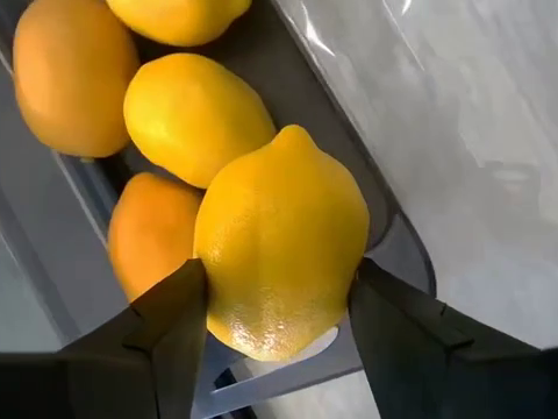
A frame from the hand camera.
<question>Is the x-value of the orange round fruit near (154, 219) larger than that of the yellow fruit near (283, 219) in the image?</question>
<answer>No</answer>
<question>Which would a tape measure from the camera show a bigger reading for, the lemon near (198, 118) or the yellow fruit near (283, 219)?</question>
<answer>The lemon</answer>
<question>Counting items across the picture from one side, which side, right or left, should you count from for the yellow fruit near (283, 219) to be counted before the lemon?</question>
<answer>Right</answer>
<question>Would the yellow fruit near (283, 219) need a longer hook than the orange round fruit near (154, 219) to pull it in to the camera?</question>
<answer>No</answer>
<question>If the orange round fruit near (154, 219) were pushed sideways toward the image's middle, would it go left or right?</question>
<answer>Right</answer>
